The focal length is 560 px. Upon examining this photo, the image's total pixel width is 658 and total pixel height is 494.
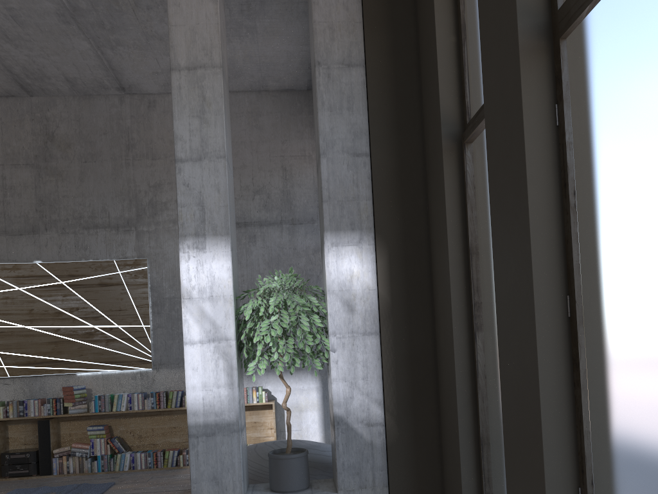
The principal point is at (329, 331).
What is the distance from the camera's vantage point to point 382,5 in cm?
457

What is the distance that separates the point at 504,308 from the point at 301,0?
4540 mm

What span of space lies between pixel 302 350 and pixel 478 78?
2.54 meters

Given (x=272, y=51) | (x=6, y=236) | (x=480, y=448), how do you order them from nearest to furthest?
(x=480, y=448), (x=272, y=51), (x=6, y=236)

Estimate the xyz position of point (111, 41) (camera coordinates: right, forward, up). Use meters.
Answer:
(-2.49, 6.45, 3.32)

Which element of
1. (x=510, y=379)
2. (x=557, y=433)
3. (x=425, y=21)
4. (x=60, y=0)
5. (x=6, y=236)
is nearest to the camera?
(x=557, y=433)

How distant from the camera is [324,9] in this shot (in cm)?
454

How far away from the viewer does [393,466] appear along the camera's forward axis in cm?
449

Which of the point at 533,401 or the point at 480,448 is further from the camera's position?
the point at 480,448

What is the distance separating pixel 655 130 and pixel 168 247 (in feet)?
21.9

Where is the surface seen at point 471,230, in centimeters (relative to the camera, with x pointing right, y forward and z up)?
(101, 400, 72)

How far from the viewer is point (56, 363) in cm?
757

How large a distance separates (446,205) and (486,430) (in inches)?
64.0

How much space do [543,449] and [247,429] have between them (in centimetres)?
561

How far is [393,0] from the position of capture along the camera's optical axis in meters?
4.57

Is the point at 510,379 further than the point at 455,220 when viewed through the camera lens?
No

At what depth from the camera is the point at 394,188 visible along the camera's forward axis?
14.9 ft

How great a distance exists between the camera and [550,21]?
8.88 feet

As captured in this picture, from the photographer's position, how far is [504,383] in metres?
3.11

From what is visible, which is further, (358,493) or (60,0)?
(60,0)

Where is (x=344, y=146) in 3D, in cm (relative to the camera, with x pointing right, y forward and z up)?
(12, 452, 148)

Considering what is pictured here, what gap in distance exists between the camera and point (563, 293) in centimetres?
268

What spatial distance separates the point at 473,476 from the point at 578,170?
228 cm
